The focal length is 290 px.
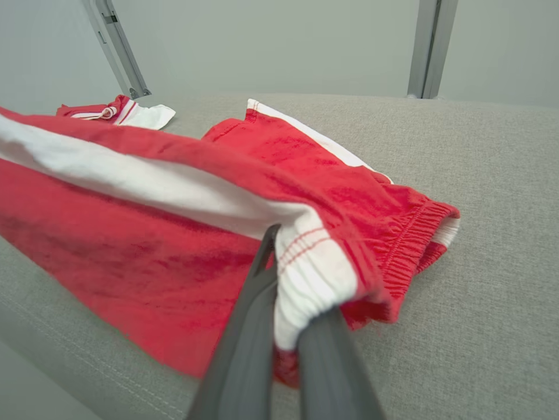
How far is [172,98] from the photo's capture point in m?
0.567

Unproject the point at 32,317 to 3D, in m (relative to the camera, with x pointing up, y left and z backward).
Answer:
(-0.101, 0.234, -0.260)

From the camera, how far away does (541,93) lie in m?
0.616

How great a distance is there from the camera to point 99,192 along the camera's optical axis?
0.138m

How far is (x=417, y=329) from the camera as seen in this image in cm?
18.3

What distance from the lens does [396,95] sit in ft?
2.482

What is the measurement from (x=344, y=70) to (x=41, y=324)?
31.75 inches

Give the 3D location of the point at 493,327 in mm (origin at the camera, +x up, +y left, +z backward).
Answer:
(-73, -132, -176)

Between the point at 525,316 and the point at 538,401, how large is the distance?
0.047m

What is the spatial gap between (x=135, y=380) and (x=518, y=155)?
1.293 ft

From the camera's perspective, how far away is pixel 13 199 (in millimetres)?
144

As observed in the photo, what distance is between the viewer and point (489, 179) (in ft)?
0.854

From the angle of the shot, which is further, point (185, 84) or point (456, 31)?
point (185, 84)

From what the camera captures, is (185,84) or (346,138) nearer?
(346,138)

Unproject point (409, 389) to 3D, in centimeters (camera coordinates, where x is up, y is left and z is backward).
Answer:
(-10.4, -7.5, -16.5)

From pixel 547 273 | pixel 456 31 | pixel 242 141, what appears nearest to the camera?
pixel 547 273

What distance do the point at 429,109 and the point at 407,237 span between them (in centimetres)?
28.9

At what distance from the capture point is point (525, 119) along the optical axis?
335mm

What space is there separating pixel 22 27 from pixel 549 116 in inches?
44.10

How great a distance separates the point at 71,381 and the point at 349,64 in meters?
0.824

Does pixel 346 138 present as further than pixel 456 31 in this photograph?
No

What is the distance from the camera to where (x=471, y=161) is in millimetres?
282

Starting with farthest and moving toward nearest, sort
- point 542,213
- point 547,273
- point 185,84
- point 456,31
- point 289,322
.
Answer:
point 185,84
point 456,31
point 542,213
point 547,273
point 289,322
